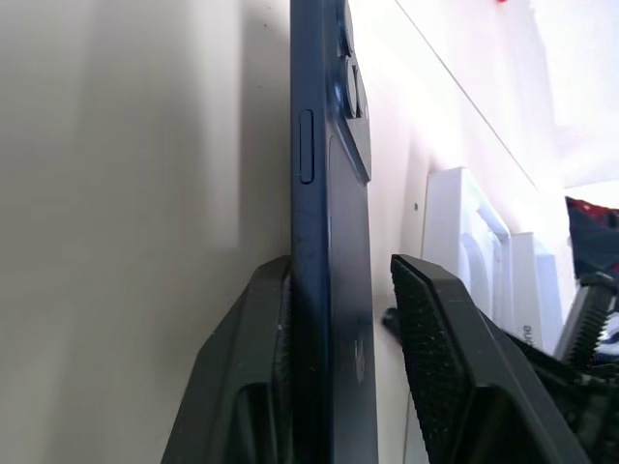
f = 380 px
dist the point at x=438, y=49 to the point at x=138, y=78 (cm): 22.9
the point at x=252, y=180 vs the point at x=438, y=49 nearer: point at x=252, y=180
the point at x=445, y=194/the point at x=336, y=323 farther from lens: point at x=445, y=194
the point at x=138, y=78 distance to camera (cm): 8.9
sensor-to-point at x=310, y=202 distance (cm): 8.1
